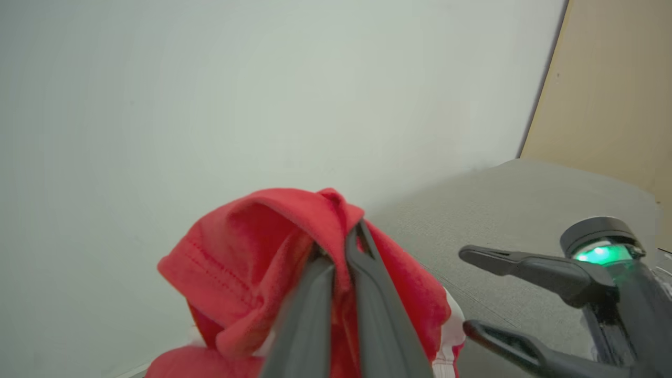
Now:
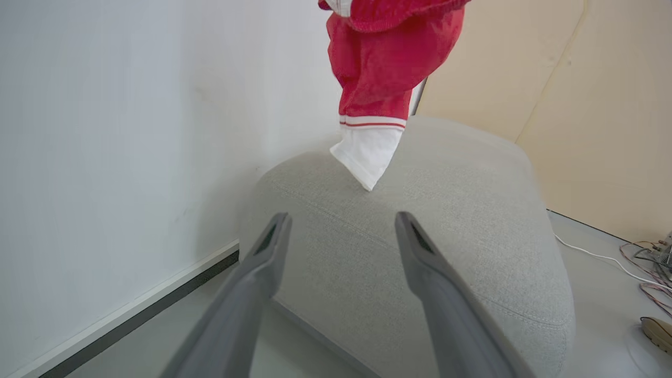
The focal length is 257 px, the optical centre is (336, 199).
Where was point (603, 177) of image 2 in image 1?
out of view
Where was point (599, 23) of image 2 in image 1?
out of view
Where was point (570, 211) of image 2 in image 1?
out of view
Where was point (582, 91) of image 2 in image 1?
out of view
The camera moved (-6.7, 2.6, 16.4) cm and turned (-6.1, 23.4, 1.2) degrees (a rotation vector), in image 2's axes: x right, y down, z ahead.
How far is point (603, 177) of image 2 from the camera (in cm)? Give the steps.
Match in image 1: out of view, so can't triangulate
Estimated depth ≈ 92.0 cm
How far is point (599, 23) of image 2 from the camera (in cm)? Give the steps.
Match in image 1: out of view, so can't triangulate
Estimated depth ≈ 77.9 cm
